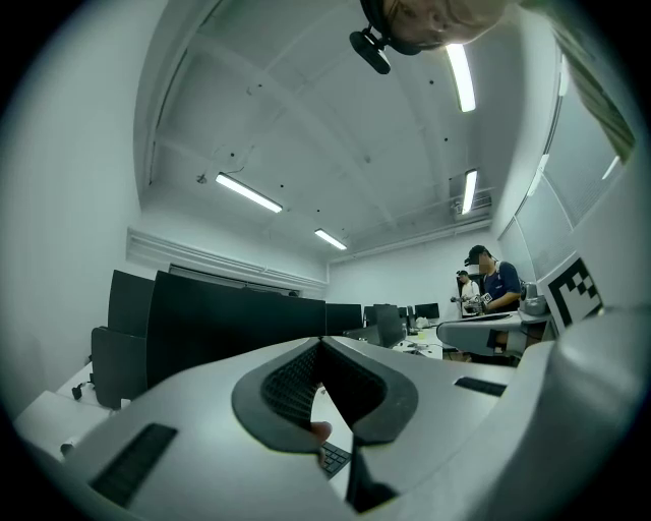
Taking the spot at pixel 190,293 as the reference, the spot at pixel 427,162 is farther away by 6.5ft.
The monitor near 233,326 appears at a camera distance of 1.1ft.
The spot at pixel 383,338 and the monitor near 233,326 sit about 3.0ft from each other.
